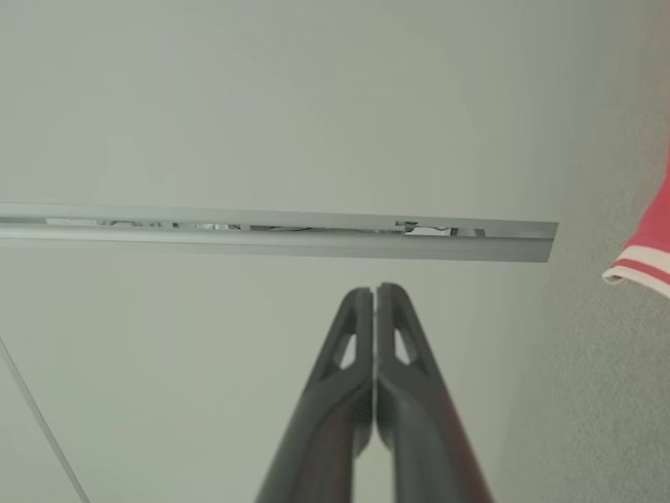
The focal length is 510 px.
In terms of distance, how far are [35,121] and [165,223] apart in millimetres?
226

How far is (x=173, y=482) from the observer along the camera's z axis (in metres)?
1.201

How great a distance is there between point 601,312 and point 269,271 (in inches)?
23.71

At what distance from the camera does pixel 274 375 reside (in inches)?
38.36

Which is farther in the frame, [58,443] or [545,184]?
[58,443]

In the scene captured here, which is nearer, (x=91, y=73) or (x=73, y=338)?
(x=91, y=73)

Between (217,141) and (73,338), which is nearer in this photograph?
(217,141)

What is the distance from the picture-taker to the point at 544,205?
0.734 m

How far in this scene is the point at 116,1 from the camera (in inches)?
25.46

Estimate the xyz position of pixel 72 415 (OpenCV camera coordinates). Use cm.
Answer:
(-56.0, 35.0, 110.9)

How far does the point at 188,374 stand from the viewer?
3.284ft

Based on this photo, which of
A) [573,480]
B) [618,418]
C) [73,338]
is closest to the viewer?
[618,418]

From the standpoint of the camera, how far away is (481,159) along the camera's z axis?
2.310ft

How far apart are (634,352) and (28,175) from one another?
2.774ft

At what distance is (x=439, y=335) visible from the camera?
0.865 meters

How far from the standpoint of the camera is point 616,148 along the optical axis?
0.320 meters

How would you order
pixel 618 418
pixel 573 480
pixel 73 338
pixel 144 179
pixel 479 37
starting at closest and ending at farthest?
1. pixel 618 418
2. pixel 573 480
3. pixel 479 37
4. pixel 144 179
5. pixel 73 338

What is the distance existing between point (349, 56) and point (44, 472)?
3.681 ft

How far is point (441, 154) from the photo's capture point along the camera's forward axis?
70.7cm

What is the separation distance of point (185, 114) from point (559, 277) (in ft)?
1.787

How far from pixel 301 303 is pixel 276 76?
37.7cm

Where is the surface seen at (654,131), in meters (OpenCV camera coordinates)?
(0.177, -0.067, 0.269)

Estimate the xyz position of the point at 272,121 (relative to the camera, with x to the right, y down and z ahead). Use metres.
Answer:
(-0.087, -0.180, 0.710)
